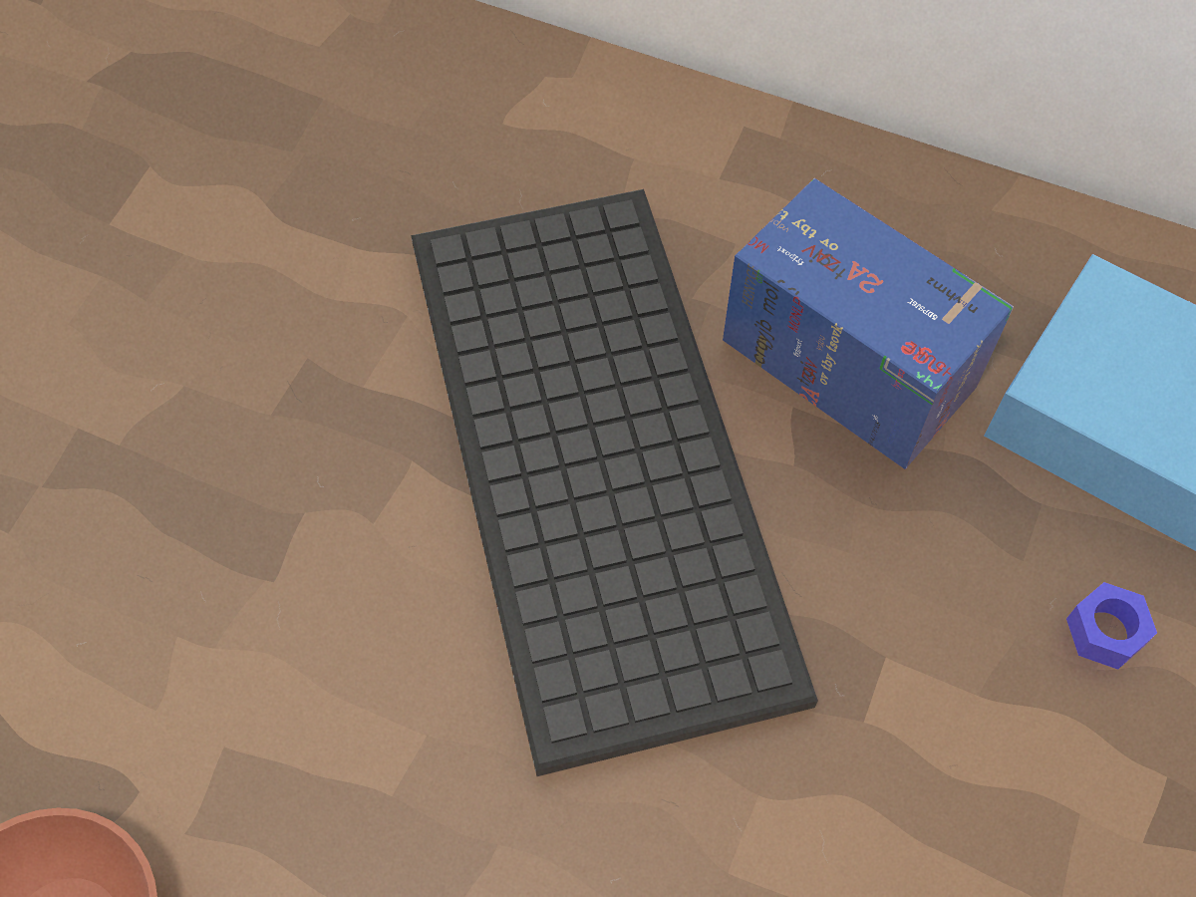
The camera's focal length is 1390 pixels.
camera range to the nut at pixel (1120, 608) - 65 cm
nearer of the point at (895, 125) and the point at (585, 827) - the point at (585, 827)
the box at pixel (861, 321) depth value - 65 cm
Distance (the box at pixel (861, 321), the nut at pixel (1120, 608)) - 18 cm
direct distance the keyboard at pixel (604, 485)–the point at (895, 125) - 30 cm
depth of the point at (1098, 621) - 66 cm
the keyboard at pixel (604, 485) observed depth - 67 cm
